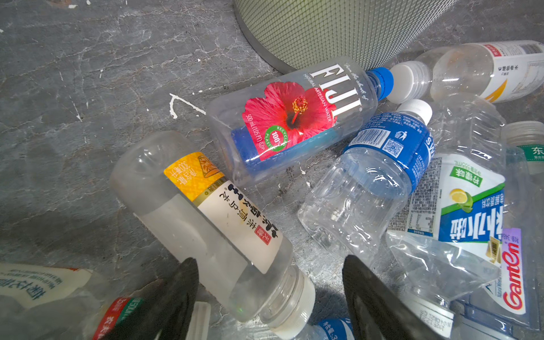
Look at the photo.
How much farther from the viewer is the surface at [464, 118] than the surface at [447, 287]? Use a full sentence. The distance from the camera to the surface at [464, 118] exceeds that to the surface at [447, 287] by 2.8 cm.
Taking depth into account, what's the distance between the surface at [150, 123] and the surface at [324, 283]? Use a full sentence. Taking depth into account, the surface at [150, 123] and the surface at [324, 283] are 21.0 cm apart.
Work out how far the surface at [474, 48] is from the camera's viewpoint. Use a full sentence. The z-distance from the camera to the surface at [474, 48] is 19.7 cm.
Depth to the surface at [150, 123], please. Use a full sentence. The range from the camera to the surface at [150, 123] is 17.5 cm.
Along the viewing direction, how far away is the surface at [324, 283]? Use a full sentence. Along the camera's viewing axis, the surface at [324, 283] is 17.2 cm out.
